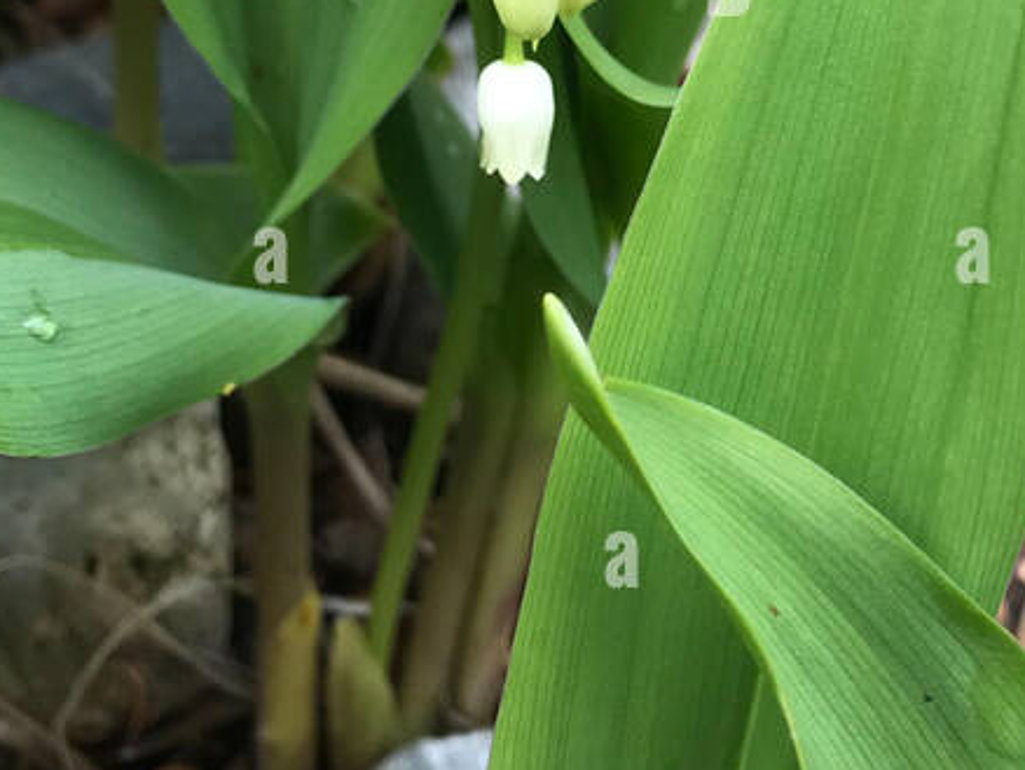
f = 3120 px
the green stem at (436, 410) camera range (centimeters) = 33.7
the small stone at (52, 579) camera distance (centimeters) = 37.0
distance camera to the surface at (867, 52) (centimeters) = 24.8
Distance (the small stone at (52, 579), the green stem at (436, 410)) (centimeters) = 6.3
